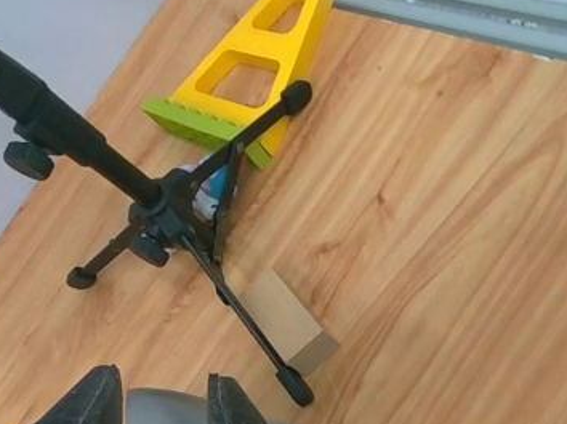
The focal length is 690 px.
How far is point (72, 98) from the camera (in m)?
0.538
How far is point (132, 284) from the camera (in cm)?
44.8
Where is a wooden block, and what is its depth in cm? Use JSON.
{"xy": [289, 324], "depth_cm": 34.1}
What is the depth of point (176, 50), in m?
0.513
